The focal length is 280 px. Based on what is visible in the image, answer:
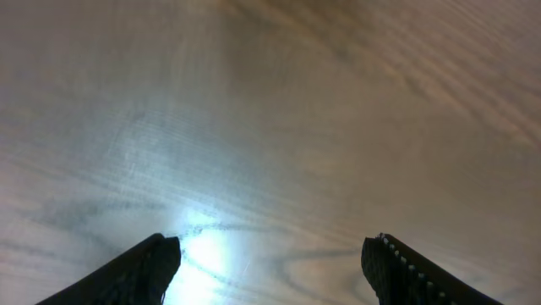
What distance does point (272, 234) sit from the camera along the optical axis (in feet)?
0.942

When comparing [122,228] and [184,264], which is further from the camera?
[184,264]

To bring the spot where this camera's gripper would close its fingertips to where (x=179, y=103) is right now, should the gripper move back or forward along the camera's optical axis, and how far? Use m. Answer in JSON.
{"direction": "forward", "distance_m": 0.141}

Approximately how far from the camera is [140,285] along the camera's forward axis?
67 millimetres

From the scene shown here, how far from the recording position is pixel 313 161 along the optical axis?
0.275 metres

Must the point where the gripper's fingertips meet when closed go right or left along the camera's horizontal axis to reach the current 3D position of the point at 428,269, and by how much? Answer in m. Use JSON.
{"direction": "right", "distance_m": 0.040}

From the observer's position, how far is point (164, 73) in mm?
228

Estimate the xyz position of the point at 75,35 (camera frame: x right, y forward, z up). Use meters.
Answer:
(-0.152, 0.209, 0.091)

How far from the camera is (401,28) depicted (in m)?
0.258

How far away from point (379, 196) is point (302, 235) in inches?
3.74

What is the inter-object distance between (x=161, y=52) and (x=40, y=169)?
14.1 centimetres

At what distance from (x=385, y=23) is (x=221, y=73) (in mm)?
159

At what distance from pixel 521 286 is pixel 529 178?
0.554ft

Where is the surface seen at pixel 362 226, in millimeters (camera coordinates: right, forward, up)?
(100, 307, -82)

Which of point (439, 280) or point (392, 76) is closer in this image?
point (439, 280)

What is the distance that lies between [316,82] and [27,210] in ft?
0.912

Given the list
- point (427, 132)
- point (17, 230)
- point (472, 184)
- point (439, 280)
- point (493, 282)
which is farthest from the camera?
point (493, 282)

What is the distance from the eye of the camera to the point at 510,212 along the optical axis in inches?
13.64

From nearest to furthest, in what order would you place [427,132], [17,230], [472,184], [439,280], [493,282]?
[439,280] < [17,230] < [427,132] < [472,184] < [493,282]

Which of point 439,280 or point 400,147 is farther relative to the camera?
point 400,147

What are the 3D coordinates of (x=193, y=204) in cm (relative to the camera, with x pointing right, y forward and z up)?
(-7.6, 26.2, -4.9)

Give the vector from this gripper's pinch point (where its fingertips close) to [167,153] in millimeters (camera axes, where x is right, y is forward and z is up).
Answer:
(-93, 150, 33)

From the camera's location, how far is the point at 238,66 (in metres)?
0.238

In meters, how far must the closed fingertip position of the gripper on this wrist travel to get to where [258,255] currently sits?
0.209

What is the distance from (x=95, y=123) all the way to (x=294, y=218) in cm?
20.3

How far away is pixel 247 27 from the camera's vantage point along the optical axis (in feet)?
0.760

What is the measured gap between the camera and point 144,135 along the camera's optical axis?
238mm
